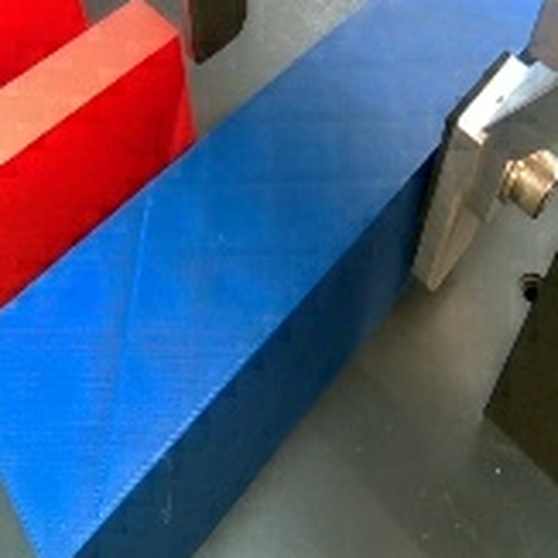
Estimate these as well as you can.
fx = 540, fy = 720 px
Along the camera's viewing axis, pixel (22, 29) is 17.4 cm out.
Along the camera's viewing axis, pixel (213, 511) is 10.8 cm out.
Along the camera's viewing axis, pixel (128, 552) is 8.7 cm out.
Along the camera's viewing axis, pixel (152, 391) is 8.6 cm out.
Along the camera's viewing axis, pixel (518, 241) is 14.4 cm out.
